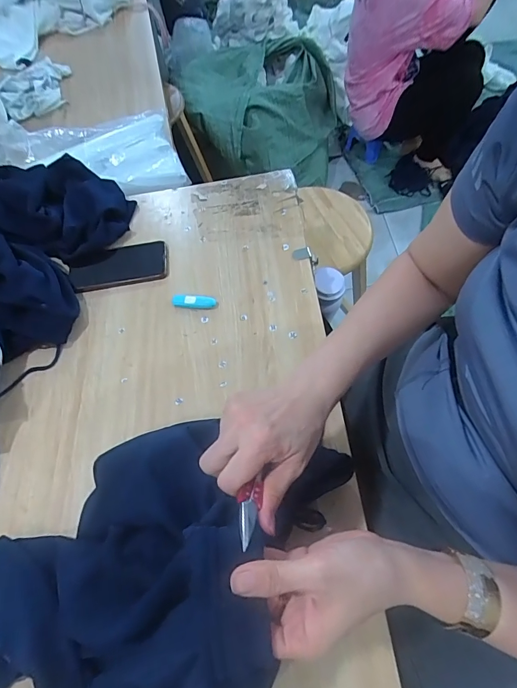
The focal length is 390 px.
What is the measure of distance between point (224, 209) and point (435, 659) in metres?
0.679

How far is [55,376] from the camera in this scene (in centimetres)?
56.7

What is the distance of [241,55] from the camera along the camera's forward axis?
4.718 ft

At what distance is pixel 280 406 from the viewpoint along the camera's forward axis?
321 millimetres

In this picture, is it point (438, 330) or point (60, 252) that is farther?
point (60, 252)

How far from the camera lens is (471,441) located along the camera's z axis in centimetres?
36.4

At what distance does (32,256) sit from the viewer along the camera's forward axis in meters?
0.605

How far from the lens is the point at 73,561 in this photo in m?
0.401

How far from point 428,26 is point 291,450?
1484 millimetres

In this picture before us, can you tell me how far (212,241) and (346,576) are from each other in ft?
1.789

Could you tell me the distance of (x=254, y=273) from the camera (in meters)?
0.620

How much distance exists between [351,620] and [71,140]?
881mm

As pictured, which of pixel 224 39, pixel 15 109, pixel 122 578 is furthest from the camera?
pixel 224 39

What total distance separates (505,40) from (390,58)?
894 millimetres

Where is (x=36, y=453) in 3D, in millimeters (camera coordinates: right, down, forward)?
(-301, 148, 521)

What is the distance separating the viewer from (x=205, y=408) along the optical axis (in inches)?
20.41

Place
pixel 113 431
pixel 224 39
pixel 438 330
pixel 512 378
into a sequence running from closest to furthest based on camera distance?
pixel 512 378
pixel 438 330
pixel 113 431
pixel 224 39

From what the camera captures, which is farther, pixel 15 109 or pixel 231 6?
pixel 231 6

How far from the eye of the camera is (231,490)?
0.948ft

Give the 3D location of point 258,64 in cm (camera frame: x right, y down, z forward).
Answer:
(-0.3, -106.9, 148.8)

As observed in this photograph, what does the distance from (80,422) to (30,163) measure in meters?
0.536

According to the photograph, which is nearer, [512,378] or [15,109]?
[512,378]

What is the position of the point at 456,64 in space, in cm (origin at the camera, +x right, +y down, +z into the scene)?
(71.6, -101.3, 142.3)
